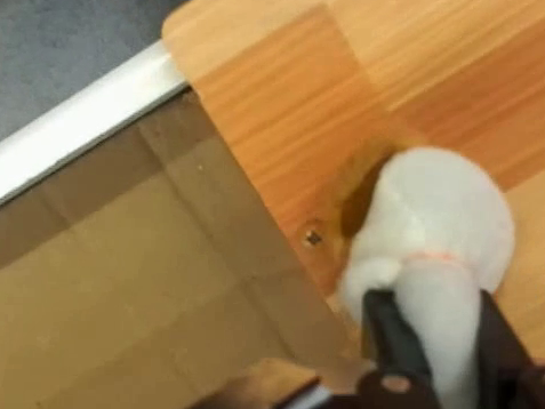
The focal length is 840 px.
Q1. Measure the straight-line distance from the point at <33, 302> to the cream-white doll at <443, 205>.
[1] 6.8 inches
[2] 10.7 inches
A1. [1]

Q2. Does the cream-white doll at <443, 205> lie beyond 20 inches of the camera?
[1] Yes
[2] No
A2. [2]

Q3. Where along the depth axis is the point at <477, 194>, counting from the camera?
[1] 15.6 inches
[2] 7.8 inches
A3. [2]

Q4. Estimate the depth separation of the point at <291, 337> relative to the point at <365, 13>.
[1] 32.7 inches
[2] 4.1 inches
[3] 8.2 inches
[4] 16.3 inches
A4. [2]

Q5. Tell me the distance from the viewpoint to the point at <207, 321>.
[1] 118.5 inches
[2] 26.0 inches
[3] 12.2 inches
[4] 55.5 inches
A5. [3]

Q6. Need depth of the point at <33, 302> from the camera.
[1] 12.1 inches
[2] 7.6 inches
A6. [1]

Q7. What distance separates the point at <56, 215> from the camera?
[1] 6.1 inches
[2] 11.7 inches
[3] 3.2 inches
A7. [2]

